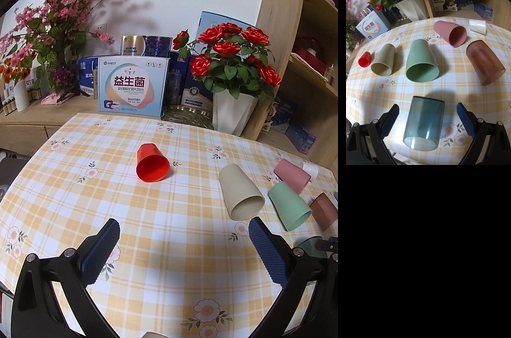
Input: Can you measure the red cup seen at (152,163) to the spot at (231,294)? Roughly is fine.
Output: 30 centimetres
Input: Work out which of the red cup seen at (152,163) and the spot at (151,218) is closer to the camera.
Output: the spot at (151,218)
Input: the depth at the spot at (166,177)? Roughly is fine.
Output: 34 centimetres
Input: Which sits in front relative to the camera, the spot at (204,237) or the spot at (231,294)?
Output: the spot at (231,294)
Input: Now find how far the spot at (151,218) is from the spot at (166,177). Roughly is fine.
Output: 11 centimetres
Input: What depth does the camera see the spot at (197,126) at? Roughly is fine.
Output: 60 centimetres
